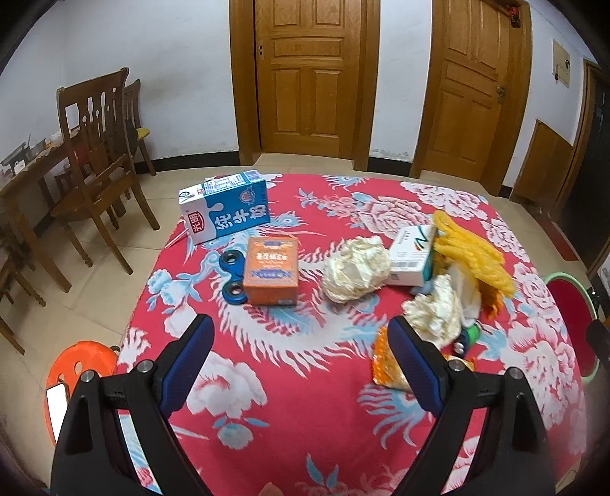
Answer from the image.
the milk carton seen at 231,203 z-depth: 26.9 centimetres
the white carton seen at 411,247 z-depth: 23.2 centimetres
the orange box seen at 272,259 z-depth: 19.3 centimetres
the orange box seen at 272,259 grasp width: 4.4 centimetres
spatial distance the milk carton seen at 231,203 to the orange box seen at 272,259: 11.6 centimetres
